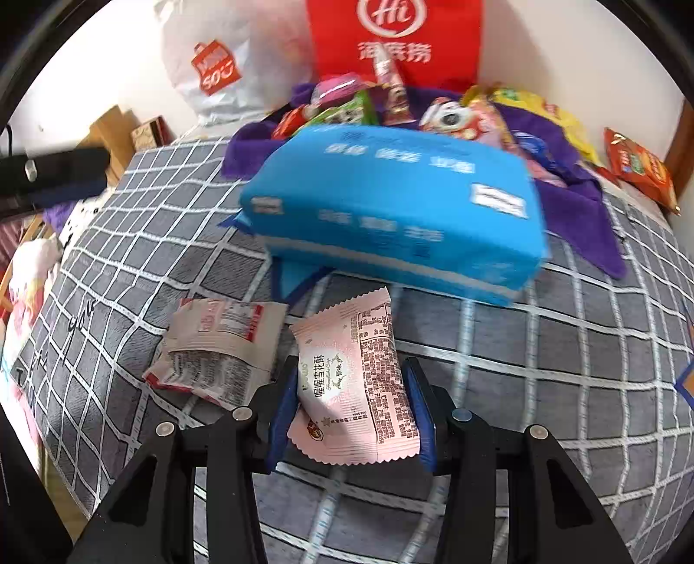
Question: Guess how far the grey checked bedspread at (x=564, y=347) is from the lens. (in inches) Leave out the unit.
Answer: 4.7

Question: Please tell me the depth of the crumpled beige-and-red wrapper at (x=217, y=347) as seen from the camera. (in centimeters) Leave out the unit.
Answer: 12.1

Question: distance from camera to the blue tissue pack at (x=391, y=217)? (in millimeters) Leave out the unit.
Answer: 109

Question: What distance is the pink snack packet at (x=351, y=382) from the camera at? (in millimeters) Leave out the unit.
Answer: 99

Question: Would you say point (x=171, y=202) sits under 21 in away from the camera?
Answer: Yes.

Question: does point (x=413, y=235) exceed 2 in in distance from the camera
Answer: Yes.

